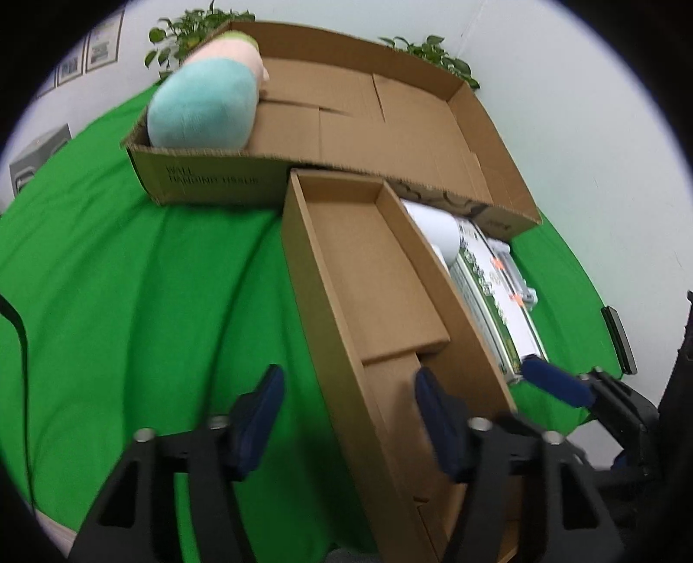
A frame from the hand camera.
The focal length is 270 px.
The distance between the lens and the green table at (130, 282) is 14 cm.
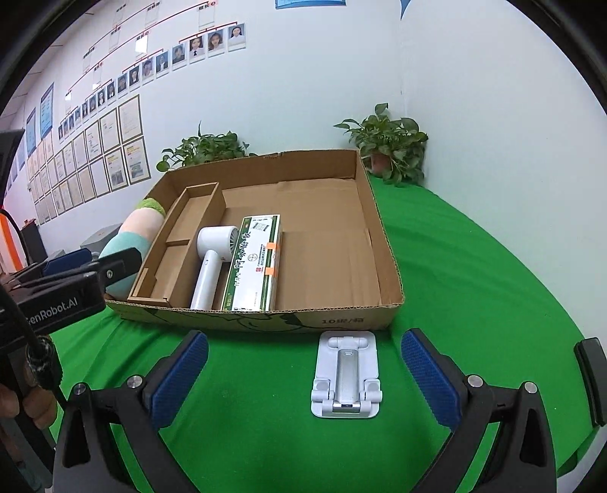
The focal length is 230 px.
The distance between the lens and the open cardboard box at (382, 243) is 29 cm.
